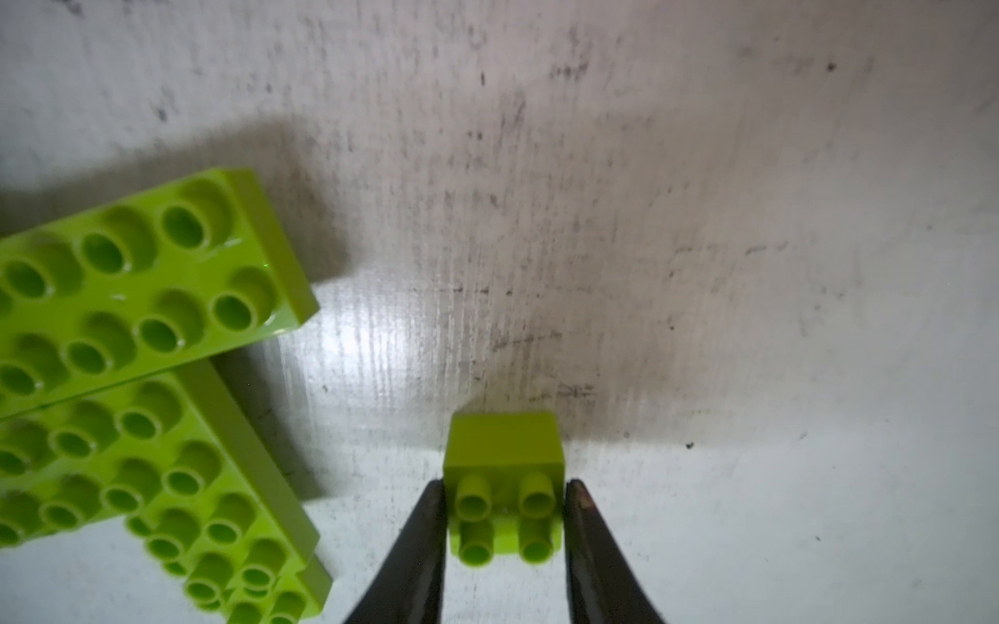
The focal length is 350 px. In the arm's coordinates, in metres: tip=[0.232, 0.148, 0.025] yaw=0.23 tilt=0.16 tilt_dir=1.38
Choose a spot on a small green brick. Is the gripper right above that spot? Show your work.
Small green brick: at (504, 460)
Going straight down, the gripper lands at: (510, 504)
Error right in the image ≈ -0.002 m
Error up in the image ≈ 0.014 m
Image right, in the arm's axes = (cos(yaw), sin(yaw)) = (cos(0.23), sin(0.23)) = (0.974, 0.228)
Image up, in the arm's axes = (-sin(yaw), cos(yaw)) = (-0.228, 0.974)
Move = error right × image right + error up × image up = -0.002 × (0.974, 0.228) + 0.014 × (-0.228, 0.974) = (-0.005, 0.013) m
Target = tip + move = (0.232, 0.148) + (-0.005, 0.013) = (0.227, 0.161) m
Length of the move = √((-0.005)² + 0.013²) = 0.014 m
Lined up (within 0.02 m)? 0.014 < 0.02, so yes
